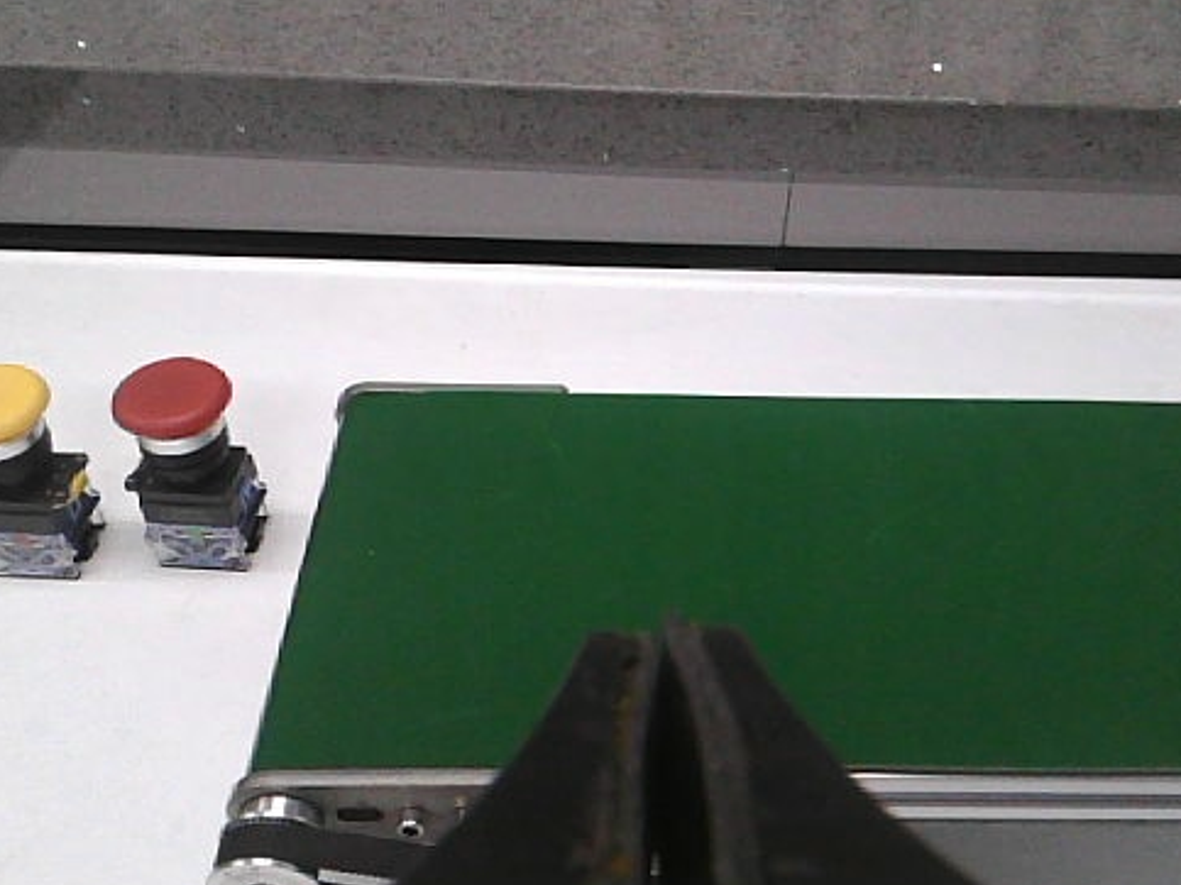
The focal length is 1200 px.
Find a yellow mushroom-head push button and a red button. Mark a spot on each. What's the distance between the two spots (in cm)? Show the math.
Yellow mushroom-head push button: at (28, 499), depth ≈ 41.5 cm
Red button: at (169, 399), depth ≈ 40.2 cm
Offset across the image ≈ 6.3 cm
Depth offset = 41.5 - 40.2 = 1.3 cm
Total distance = sqrt(offset across the image^2 + depth offset^2) = sqrt(6.3^2 + 1.3^2) = 6.4 cm
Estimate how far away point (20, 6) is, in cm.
57.3
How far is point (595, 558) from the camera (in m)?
0.367
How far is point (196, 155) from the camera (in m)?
0.564
